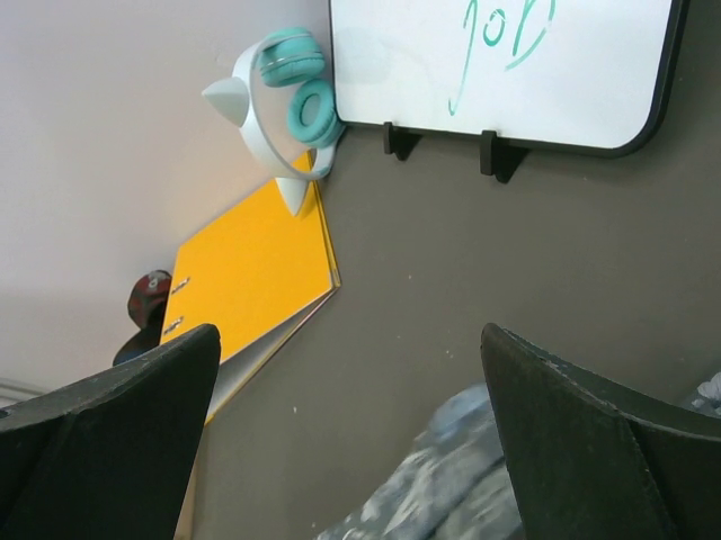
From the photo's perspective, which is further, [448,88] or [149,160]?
[149,160]

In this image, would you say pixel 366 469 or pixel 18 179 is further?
pixel 18 179

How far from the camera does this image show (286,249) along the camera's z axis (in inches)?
21.15

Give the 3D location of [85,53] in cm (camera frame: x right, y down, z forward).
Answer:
(-34.1, -27.3, 53.9)

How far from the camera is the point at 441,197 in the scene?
0.380m

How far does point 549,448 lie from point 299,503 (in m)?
0.309

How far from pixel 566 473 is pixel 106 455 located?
0.299 ft

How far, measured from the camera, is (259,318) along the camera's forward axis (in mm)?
485

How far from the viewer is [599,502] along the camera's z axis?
0.078 m

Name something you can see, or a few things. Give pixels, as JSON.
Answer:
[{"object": "tie", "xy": [452, 484]}]

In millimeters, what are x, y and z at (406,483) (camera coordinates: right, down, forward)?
(29, 133, 279)

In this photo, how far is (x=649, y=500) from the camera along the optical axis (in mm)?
66

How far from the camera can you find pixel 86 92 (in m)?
0.568

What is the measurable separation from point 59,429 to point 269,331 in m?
0.399

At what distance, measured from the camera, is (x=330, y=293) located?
0.449 meters

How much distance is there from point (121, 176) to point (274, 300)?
0.352 meters

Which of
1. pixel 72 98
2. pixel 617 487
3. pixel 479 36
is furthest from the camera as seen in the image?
pixel 72 98

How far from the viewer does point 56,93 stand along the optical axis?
22.09 inches
